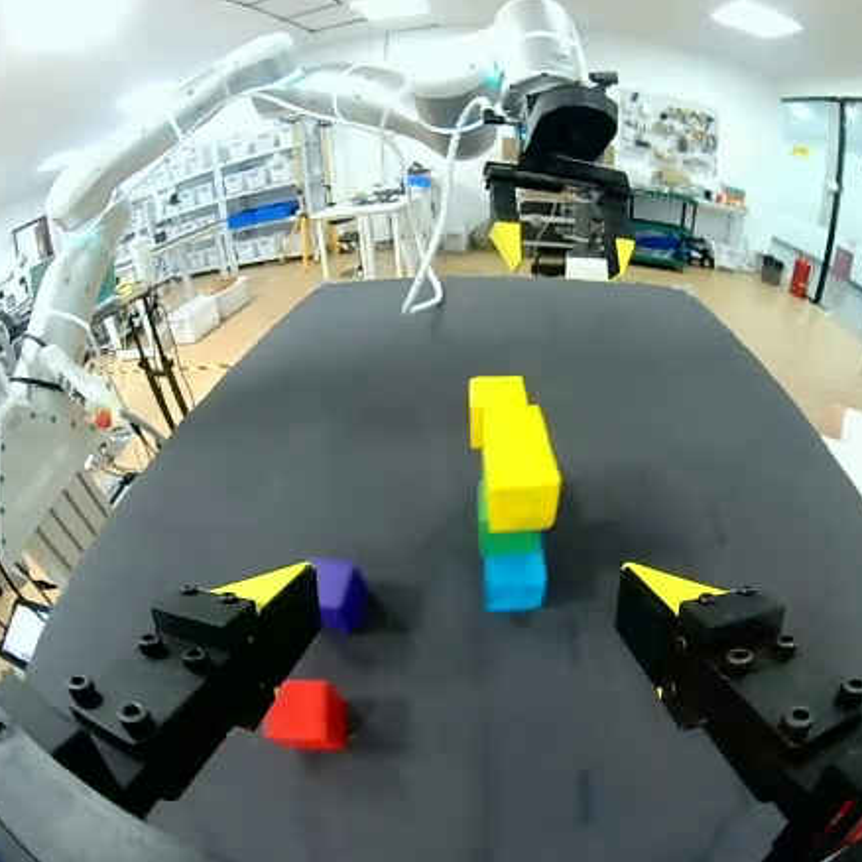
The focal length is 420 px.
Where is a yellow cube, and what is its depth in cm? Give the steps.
Position in the image: (520, 467)
Edges: (483, 469), (557, 469)
Apparent size = 557 - 483 = 74 px
True size ≈ 3.3 cm
Depth = focal length × true size / apparent size = 420 × 3.3 / 74 = 18.7 cm
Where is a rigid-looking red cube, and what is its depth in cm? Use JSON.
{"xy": [306, 719], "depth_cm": 13.5}
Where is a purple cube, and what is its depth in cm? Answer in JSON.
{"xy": [341, 585], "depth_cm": 19.5}
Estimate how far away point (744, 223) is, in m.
3.675
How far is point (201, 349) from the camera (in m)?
2.362
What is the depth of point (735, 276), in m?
3.605
